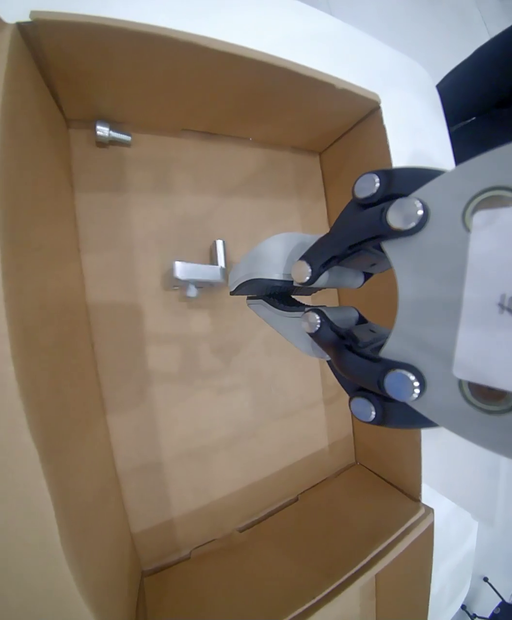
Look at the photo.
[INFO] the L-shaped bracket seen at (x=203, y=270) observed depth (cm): 14.2
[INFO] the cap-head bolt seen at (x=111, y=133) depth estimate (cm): 14.4
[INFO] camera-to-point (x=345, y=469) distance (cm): 20.6
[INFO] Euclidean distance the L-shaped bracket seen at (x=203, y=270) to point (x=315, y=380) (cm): 13.8
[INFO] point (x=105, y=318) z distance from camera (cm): 14.3
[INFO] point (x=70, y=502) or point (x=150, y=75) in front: point (x=70, y=502)
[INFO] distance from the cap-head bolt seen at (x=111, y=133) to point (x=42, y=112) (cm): 4.4
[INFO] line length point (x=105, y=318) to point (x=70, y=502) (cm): 9.3
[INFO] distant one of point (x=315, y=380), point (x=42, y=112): point (x=315, y=380)
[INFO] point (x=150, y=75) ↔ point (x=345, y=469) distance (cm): 32.9
